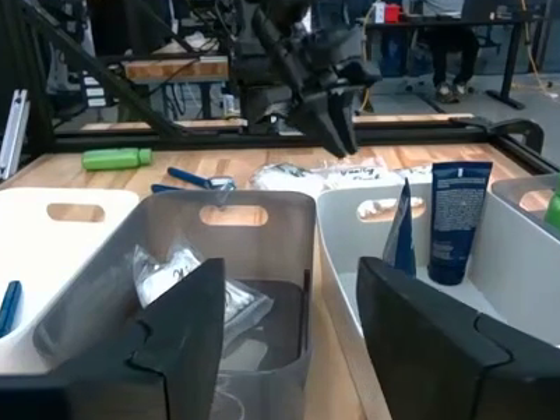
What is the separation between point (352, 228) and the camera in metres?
0.383

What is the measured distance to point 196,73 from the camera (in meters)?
1.710

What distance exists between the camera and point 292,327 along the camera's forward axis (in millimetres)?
342

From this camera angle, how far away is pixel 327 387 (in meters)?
0.291

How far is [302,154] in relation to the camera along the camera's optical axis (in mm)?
707

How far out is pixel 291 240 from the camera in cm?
37.7

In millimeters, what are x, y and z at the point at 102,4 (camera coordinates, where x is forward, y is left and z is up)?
(1762, 707, 817)

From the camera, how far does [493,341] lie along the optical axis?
0.067m

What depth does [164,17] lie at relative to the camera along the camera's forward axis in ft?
5.721

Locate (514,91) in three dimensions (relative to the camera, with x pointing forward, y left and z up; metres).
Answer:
(4.801, -2.421, 1.228)

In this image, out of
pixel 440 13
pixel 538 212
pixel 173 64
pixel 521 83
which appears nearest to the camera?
pixel 538 212

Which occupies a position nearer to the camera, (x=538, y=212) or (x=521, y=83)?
(x=538, y=212)

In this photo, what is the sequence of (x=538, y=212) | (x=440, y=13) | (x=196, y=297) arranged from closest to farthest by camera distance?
(x=196, y=297), (x=538, y=212), (x=440, y=13)

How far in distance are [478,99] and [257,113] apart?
4369 mm

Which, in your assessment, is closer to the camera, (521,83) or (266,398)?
(266,398)

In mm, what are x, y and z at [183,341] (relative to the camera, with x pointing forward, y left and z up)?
(68, 14, -20)

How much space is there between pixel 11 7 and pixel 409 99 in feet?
12.831

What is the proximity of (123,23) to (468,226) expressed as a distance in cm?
177.0

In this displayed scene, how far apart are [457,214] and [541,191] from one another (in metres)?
0.083

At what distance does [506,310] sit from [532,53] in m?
5.237

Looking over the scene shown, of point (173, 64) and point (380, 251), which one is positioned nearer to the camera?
point (380, 251)

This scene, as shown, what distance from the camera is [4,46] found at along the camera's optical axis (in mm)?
658

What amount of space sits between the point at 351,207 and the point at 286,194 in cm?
5.5
